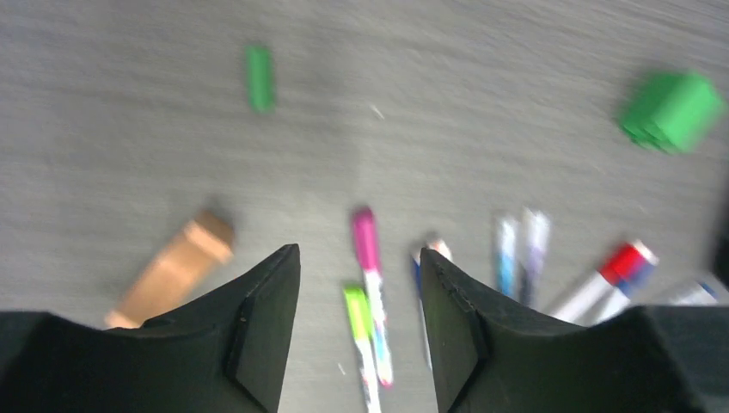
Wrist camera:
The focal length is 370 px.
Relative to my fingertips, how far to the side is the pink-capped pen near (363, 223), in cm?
right by 0.2

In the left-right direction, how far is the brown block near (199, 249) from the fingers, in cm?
left by 8.8

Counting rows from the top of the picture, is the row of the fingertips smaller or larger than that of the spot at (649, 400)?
smaller

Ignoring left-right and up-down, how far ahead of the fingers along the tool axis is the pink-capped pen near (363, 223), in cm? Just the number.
5.8

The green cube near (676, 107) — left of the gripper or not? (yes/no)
no

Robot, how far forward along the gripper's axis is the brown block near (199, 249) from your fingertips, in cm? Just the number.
3.0

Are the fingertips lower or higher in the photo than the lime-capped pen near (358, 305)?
higher

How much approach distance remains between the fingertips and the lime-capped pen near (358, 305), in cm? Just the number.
2.8

